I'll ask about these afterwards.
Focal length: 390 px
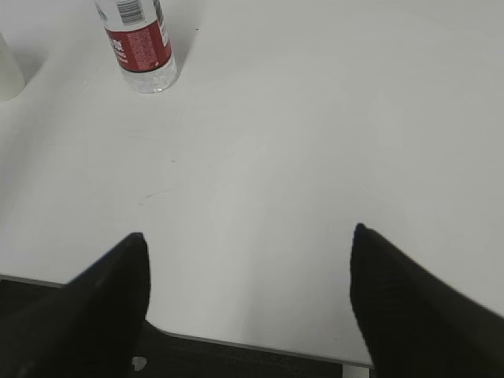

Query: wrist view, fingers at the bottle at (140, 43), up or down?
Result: up
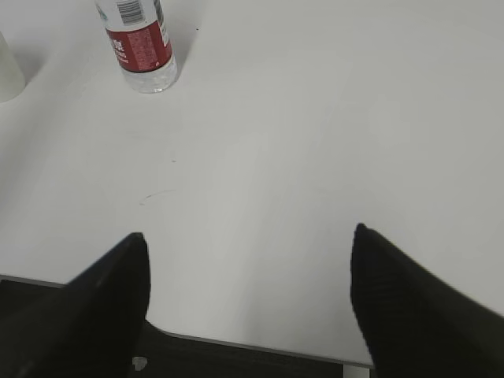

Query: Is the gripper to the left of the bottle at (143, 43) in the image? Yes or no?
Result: no
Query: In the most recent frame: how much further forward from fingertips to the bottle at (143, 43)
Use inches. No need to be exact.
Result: 13 inches
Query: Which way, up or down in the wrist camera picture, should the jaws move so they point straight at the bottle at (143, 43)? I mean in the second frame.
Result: up
